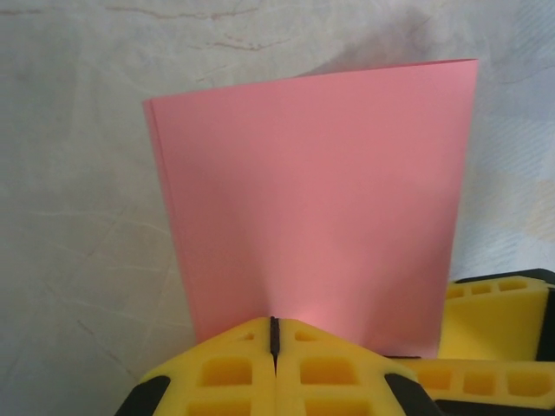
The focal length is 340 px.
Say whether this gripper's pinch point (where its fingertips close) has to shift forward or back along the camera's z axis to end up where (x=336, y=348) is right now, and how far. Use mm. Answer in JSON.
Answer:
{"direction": "back", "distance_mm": 20}

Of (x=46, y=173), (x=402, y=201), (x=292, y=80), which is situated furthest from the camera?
(x=402, y=201)

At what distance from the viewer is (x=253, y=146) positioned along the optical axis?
0.076 m

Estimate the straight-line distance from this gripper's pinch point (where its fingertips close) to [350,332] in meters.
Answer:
0.030

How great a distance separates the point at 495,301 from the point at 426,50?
101 mm

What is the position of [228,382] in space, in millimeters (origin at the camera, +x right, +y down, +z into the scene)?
(-9, 37, 72)

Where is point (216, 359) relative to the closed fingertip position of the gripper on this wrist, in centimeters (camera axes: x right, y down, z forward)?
(-1.2, -0.4, -2.3)

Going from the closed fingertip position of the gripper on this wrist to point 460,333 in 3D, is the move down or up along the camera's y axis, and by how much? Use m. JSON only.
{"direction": "down", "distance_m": 0.018}

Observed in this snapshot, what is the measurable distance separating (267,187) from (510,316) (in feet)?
0.392

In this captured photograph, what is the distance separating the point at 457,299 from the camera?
145 millimetres

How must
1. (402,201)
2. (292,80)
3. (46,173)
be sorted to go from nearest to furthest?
(46,173), (292,80), (402,201)

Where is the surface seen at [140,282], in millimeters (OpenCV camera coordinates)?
(-27, 15, 69)

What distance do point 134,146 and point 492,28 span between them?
14.6 cm

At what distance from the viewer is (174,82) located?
0.203ft

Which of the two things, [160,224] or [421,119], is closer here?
[160,224]

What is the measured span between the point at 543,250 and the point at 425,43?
1.024ft

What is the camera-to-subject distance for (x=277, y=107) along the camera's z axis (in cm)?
7.7

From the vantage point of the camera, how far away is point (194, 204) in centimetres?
7.1

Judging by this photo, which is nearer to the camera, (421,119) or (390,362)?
(390,362)

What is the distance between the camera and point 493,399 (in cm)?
8.6

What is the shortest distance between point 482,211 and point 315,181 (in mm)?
141

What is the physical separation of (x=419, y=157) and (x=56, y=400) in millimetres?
106

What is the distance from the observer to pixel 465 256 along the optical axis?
186mm

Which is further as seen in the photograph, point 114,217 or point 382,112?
point 382,112

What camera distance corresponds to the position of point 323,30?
0.080 meters

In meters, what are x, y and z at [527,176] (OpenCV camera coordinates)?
(0.167, -0.022, 0.221)

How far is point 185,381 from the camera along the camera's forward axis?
0.202 ft
